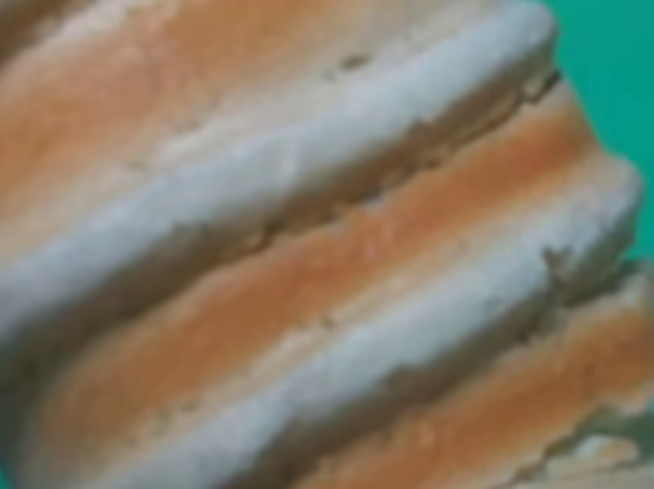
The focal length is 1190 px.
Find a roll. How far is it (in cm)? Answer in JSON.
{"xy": [241, 304], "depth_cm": 8.7}
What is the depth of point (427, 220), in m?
0.09
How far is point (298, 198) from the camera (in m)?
0.09
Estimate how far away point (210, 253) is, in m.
0.09
